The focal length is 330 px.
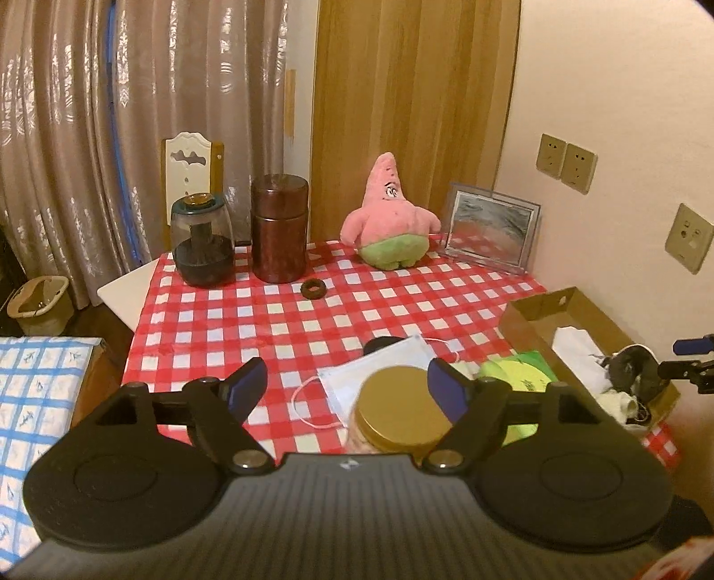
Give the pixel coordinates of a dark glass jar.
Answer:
(202,246)

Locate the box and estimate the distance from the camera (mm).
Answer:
[580, 308], 561 mm

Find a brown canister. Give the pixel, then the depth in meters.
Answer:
(278,228), 0.581 meters

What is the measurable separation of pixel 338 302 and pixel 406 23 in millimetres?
599

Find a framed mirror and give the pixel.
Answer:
[489,232]

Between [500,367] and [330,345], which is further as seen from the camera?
[330,345]

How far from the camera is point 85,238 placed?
52.23 inches

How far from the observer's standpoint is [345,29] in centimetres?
52.3

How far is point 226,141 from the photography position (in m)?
1.314

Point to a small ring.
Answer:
[314,289]

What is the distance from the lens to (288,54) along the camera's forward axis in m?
0.995

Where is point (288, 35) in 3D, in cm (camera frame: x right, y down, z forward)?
(-22.7, -95.4, 101.4)

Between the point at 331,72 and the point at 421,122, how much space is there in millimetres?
232

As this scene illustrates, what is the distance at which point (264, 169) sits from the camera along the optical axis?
1455mm

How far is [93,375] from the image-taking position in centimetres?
72.5

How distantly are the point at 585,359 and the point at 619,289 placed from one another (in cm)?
17.5

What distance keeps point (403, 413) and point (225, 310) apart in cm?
39.4

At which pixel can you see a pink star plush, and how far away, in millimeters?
(388, 223), 639 millimeters

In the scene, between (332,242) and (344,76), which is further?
(332,242)

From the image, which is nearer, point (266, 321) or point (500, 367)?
point (500, 367)

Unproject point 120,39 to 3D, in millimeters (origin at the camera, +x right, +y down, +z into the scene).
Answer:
(-972, -1040, 874)

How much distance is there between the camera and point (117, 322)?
147.8 centimetres

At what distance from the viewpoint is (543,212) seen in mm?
665
